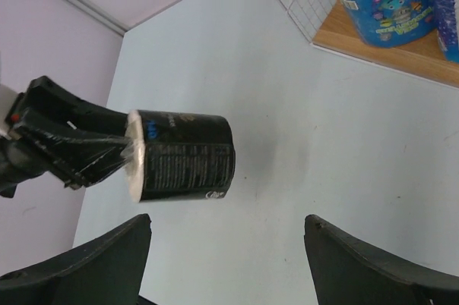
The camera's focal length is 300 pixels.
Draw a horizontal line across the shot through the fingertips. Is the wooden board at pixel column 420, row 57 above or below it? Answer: above
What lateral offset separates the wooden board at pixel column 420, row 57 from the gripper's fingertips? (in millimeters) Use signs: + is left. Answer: -219
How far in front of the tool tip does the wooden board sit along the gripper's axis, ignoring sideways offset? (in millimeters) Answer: 241
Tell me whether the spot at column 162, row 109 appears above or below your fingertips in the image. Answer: above
